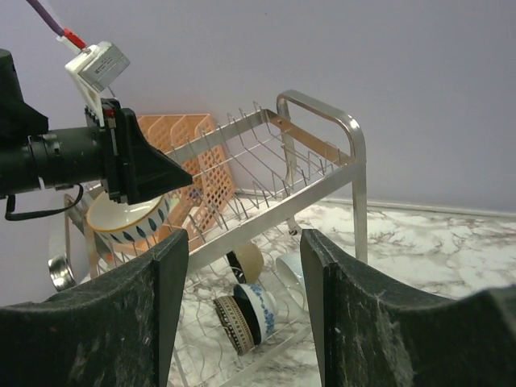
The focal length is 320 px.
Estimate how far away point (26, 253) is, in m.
0.78
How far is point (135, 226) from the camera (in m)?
0.40
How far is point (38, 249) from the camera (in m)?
0.81
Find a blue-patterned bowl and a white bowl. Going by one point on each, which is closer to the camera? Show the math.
Blue-patterned bowl: pixel (262, 301), depth: about 56.5 cm
White bowl: pixel (124, 223), depth: about 39.4 cm
Comparison: 39.4 < 56.5
Closer: white bowl
